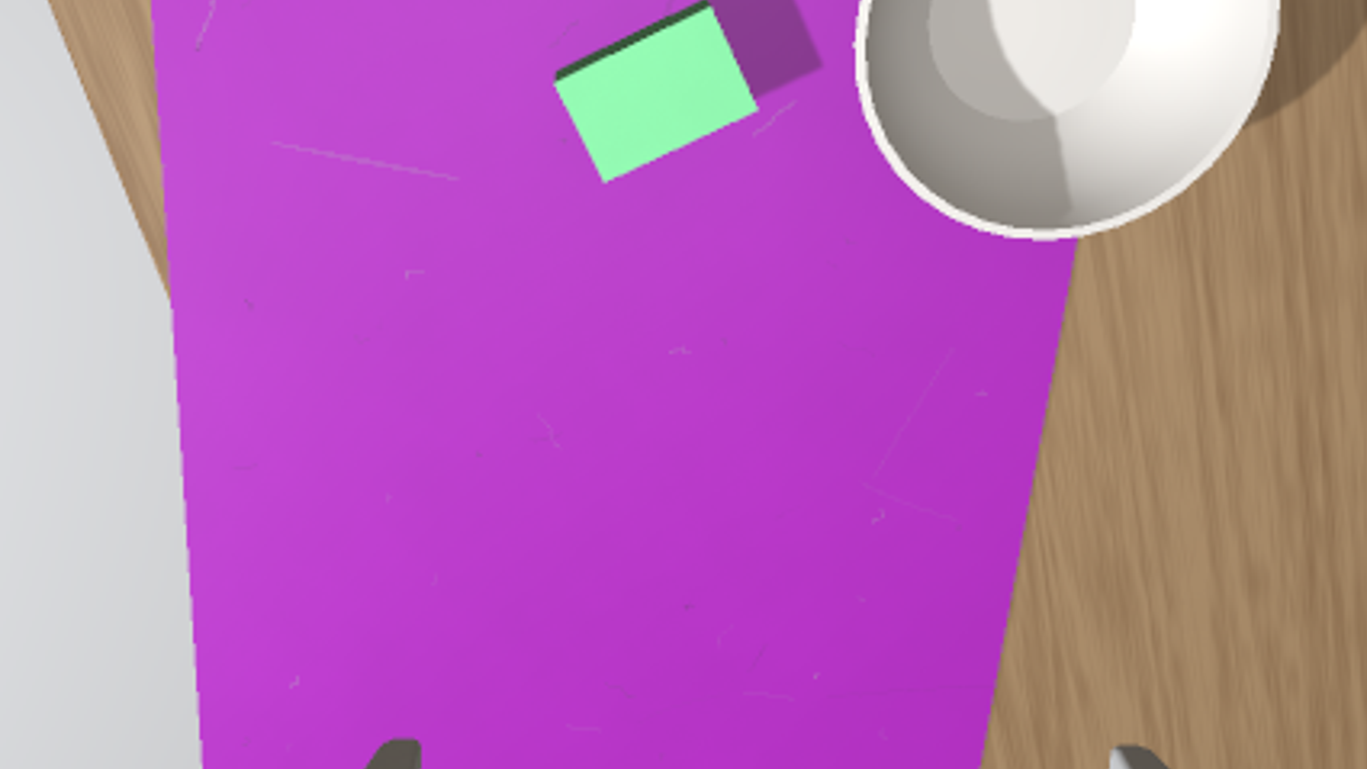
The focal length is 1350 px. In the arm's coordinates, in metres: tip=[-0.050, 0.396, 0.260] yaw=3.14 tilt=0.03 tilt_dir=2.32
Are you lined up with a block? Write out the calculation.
Block: at (654, 91)
Where the gripper would land: (656, 87)
Error right in the picture: about -0.001 m
Error up in the picture: about -0.002 m
Picture right, in the arm's axes = (cos(yaw), sin(yaw)) = (cos(3.14), sin(3.14)) = (-1.000, 0.002)
Picture up, in the arm's axes = (-sin(yaw), cos(yaw)) = (-0.002, -1.000)
Move = error right * picture right + error up * picture up = -0.001 * (-1.000, 0.002) + (-0.002) * (-0.002, -1.000) = (0.001, 0.002) m
Target = tip + move = (-0.050, 0.396) + (0.001, 0.002) = (-0.049, 0.398) m
Length of the move = sqrt(0.001^2 + 0.002^2) = 0.002 m
Lined up (within 0.02 m)? 0.002 < 0.02, so yes
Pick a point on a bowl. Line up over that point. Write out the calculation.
Bowl: at (1066, 27)
Where the gripper would land: (656, 87)
Error right in the picture: about 0.125 m
Error up in the picture: about 0.016 m
Picture right, in the arm's axes = (cos(yaw), sin(yaw)) = (cos(3.14), sin(3.14)) = (-1.000, 0.002)
Picture up, in the arm's axes = (-sin(yaw), cos(yaw)) = (-0.002, -1.000)
Move = error right * picture right + error up * picture up = 0.125 * (-1.000, 0.002) + 0.016 * (-0.002, -1.000) = (-0.125, -0.016) m
Target = tip + move = (-0.050, 0.396) + (-0.125, -0.016) = (-0.175, 0.380) m
Length of the move = sqrt((-0.125)^2 + (-0.016)^2) = 0.126 m
Already lined up (within 0.02 m)? 0.126 >= 0.02, so no
